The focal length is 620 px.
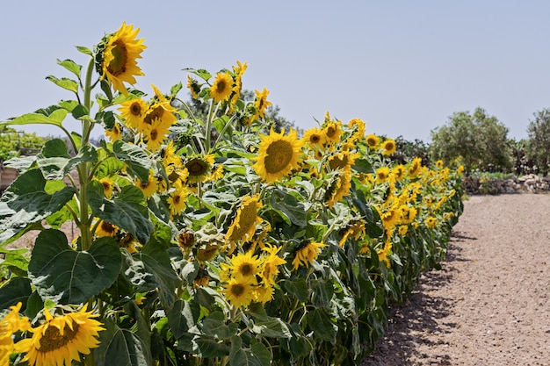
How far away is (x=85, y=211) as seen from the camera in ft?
4.98

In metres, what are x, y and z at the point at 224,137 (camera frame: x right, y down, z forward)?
(-0.26, -0.23, 3.18)

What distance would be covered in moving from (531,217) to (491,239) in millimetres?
3356

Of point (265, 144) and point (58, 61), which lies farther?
point (265, 144)

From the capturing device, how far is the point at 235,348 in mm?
1819

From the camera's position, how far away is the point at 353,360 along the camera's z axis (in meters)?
3.39

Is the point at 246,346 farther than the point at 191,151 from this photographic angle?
No

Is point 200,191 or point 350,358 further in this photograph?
point 350,358

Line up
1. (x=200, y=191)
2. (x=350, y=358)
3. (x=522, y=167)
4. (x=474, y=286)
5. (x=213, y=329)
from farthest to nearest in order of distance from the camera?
1. (x=522, y=167)
2. (x=474, y=286)
3. (x=350, y=358)
4. (x=200, y=191)
5. (x=213, y=329)

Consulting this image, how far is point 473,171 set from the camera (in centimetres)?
2708

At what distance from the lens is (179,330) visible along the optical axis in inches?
68.4

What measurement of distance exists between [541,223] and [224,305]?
11.4 meters

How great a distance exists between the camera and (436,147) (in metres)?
28.1

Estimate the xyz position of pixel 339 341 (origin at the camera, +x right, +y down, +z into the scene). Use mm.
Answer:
(342, 842, 3309)

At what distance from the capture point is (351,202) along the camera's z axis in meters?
3.00

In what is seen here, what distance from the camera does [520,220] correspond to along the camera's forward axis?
1255cm

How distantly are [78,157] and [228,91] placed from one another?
1747 millimetres

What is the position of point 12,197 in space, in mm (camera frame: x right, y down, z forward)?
(-600, 34, 1429)

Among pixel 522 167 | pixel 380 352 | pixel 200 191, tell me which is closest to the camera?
pixel 200 191

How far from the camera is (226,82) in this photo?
120 inches

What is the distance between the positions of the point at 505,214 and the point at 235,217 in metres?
13.2

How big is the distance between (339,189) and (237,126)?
5.52ft

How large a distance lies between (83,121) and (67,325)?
1.70ft
